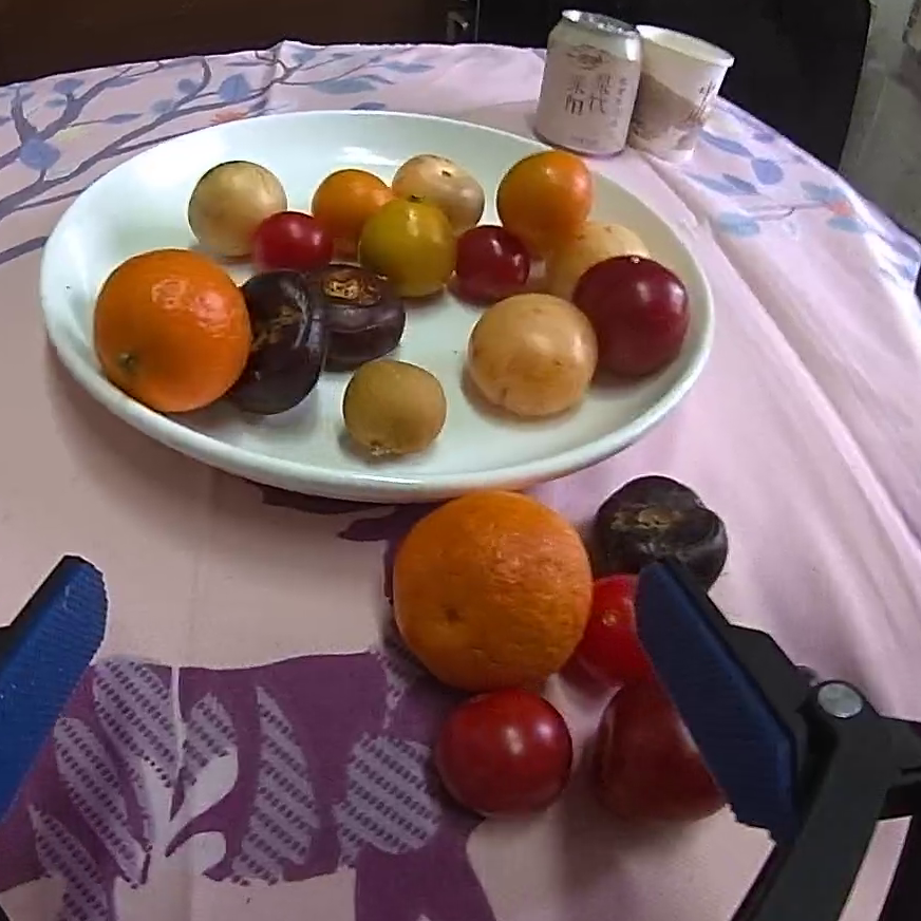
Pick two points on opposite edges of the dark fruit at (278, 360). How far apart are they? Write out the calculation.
True size ~ 4.2 cm
Endpoints: (271, 413), (291, 272)
Size in pixels = sqrt((291 - 271)**2 + (413 - 272)**2) = 142 px
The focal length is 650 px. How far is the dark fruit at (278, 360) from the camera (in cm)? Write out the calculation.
Depth = focal length * true size / size in pixels = 650 * 4.2 / 142 = 19.2 cm
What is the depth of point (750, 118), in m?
0.483
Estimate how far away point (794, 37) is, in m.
1.002
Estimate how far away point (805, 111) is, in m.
1.106
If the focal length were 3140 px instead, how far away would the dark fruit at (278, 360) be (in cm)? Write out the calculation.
Depth = focal length * true size / size in pixels = 3140 * 4.2 / 142 = 92.9 cm
